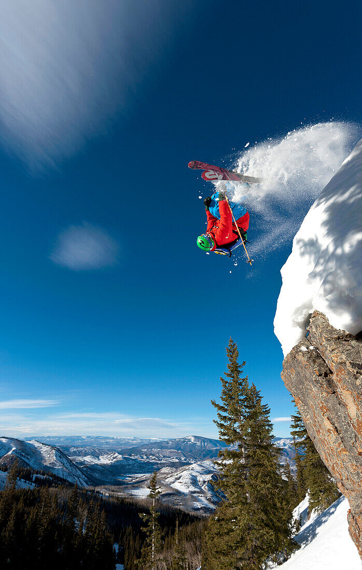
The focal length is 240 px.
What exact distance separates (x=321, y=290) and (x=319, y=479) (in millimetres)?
22084

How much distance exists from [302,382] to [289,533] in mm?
11467

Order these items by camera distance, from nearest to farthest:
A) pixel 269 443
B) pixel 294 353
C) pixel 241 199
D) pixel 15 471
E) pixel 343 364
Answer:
pixel 343 364, pixel 294 353, pixel 241 199, pixel 269 443, pixel 15 471

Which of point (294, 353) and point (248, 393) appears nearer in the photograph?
point (294, 353)

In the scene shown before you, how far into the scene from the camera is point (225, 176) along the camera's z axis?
28.8ft

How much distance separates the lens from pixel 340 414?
15.3ft

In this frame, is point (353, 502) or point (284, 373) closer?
point (353, 502)

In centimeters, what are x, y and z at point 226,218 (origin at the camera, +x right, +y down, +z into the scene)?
(161, -233, 849)

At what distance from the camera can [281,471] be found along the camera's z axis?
1436 centimetres

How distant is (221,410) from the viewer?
1408 centimetres

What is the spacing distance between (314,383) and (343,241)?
9.90 feet

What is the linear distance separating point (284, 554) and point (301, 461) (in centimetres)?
1432

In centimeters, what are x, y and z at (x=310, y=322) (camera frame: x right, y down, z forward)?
(302, 87, 564)

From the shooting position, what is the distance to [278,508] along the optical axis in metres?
11.4

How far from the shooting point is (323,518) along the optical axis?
48.6 ft

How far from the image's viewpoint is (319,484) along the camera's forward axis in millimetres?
18938

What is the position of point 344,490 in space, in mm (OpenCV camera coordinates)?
(3389, 4284, 5016)

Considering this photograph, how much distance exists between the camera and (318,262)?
5250 millimetres

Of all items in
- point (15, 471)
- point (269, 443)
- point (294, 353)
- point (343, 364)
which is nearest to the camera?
point (343, 364)

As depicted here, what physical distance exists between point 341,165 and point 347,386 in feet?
17.2

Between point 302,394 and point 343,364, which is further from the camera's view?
point 302,394

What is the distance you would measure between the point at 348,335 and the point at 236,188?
19.8 ft

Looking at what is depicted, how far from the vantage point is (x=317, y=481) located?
1908 centimetres
